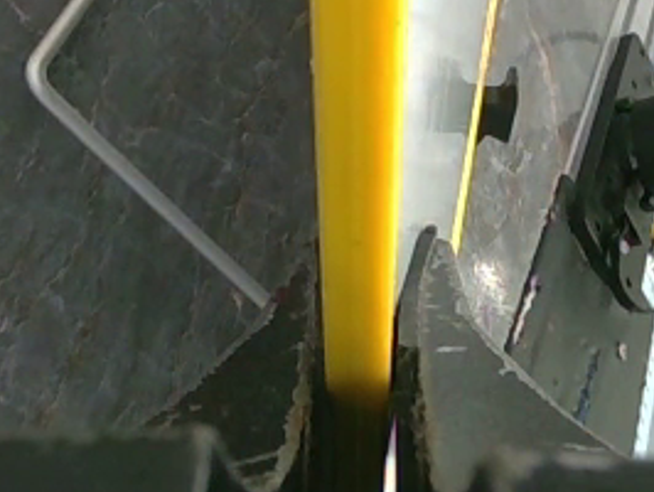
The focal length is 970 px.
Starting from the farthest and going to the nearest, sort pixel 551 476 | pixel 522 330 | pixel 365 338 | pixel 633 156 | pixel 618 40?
pixel 618 40
pixel 633 156
pixel 522 330
pixel 365 338
pixel 551 476

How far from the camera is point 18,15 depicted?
247mm

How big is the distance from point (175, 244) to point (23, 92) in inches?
2.38

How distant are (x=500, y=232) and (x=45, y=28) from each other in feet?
0.789

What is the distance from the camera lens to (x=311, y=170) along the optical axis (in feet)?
1.116

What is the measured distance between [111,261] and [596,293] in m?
0.310

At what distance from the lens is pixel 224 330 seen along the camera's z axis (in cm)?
28.5

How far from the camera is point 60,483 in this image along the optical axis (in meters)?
0.038

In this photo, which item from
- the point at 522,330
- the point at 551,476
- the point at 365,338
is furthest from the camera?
the point at 522,330

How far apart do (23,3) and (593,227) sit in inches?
13.05

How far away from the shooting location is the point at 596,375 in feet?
1.561

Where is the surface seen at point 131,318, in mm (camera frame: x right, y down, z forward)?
(-51, 18, 260)

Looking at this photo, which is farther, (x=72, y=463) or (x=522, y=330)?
(x=522, y=330)

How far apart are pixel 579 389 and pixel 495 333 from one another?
0.075m

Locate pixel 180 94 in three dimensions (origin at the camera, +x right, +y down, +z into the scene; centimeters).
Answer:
(-4.4, -4.6, 28.8)

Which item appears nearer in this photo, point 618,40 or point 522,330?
point 522,330

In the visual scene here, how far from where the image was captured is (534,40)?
0.507m

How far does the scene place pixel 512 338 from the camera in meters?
0.420

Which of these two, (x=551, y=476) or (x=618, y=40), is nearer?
(x=551, y=476)

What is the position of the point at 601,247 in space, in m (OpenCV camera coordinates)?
(0.142, 0.000, 0.495)

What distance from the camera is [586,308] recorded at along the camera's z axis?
0.483 meters

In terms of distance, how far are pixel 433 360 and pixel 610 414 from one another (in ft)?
1.330

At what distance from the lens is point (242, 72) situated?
0.312m
